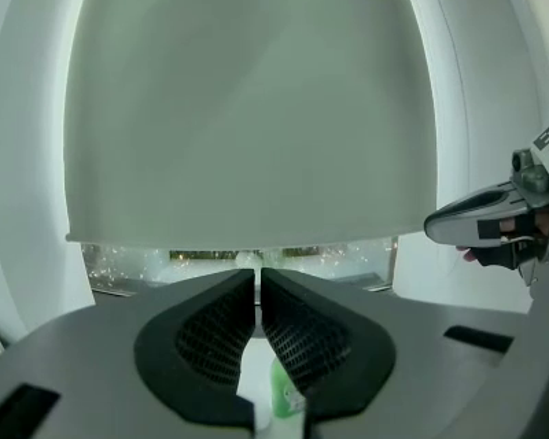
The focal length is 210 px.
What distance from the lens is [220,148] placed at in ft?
1.119

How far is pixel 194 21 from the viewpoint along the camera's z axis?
0.260 metres

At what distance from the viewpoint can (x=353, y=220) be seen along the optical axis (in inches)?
15.88

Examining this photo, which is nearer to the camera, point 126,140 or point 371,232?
point 126,140

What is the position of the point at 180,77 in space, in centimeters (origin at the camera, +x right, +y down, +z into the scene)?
(-17.2, -25.3, 29.4)

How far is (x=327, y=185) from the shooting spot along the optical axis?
378 mm

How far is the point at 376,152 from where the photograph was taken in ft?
1.201

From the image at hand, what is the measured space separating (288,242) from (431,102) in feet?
1.385

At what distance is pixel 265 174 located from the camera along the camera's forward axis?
1.187 ft

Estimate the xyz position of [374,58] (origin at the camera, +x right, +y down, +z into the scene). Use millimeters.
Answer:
(205, -302, 306)

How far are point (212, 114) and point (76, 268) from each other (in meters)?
0.477

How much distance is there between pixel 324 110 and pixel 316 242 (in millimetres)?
250

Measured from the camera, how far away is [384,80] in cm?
32.1

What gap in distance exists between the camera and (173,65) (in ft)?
0.936

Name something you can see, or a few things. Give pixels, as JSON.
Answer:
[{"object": "bottle", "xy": [286, 390]}]

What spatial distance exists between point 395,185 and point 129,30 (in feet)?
2.106

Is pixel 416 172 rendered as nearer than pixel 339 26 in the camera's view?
No
